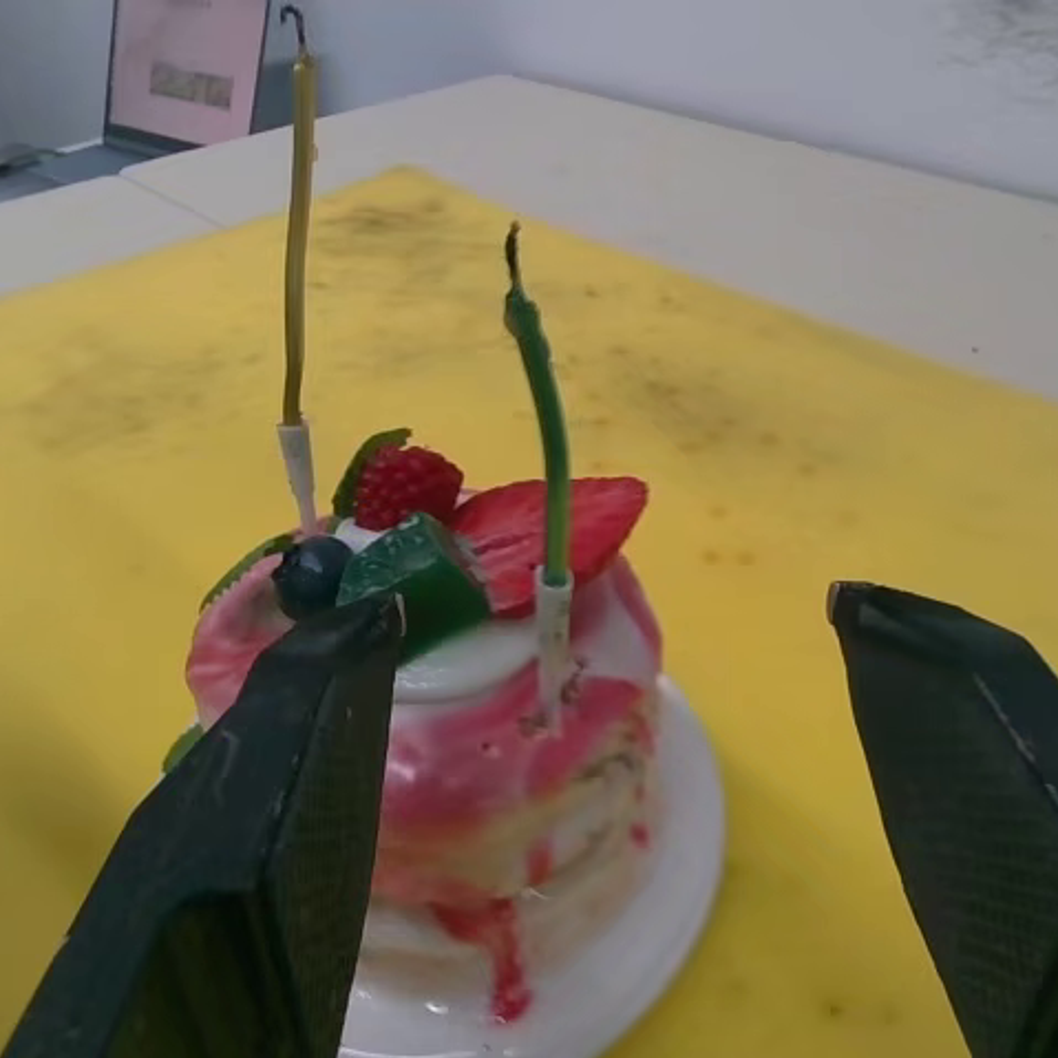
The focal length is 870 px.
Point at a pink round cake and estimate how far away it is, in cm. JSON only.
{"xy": [515, 827], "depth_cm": 13.2}
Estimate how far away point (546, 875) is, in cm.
13.9
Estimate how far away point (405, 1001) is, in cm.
14.9
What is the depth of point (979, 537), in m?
0.27
